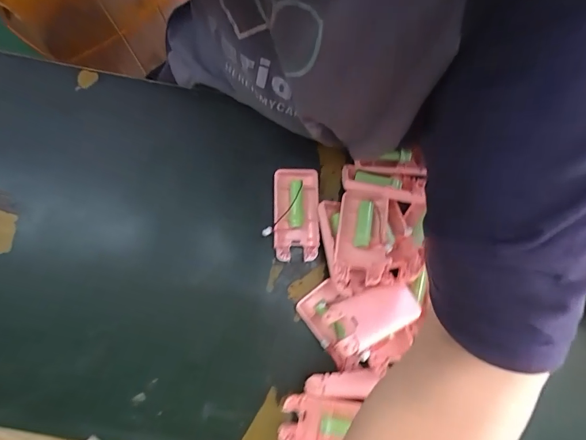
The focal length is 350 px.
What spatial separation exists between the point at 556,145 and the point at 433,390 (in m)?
0.141

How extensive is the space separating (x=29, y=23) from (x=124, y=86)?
32.8 cm

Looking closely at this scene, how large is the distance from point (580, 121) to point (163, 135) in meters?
0.381

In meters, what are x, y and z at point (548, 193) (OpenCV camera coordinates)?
(0.113, -0.012, 0.156)

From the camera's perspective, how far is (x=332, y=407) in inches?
12.71

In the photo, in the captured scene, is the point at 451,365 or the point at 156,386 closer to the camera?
the point at 451,365

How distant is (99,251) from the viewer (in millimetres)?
373

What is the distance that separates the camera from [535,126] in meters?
0.158

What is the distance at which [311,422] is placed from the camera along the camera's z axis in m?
0.323

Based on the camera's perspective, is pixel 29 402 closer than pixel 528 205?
No

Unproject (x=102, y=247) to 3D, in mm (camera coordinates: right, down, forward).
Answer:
(-202, 29, 374)

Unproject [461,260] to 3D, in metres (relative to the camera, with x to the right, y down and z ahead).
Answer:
(0.098, 0.023, 0.204)

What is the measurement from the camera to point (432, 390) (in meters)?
0.200

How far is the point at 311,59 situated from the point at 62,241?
0.309 m

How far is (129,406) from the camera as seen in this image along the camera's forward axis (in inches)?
13.09

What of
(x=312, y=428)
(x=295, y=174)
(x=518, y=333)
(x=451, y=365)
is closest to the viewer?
(x=518, y=333)

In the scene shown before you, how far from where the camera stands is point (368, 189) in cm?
36.0

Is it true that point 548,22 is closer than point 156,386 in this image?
Yes

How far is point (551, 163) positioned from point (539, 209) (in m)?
0.021

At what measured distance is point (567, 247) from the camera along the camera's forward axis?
159 millimetres

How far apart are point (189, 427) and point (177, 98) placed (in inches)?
13.68

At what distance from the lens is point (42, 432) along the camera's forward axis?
0.324m

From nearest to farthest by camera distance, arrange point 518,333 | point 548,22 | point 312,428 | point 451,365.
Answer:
1. point 548,22
2. point 518,333
3. point 451,365
4. point 312,428
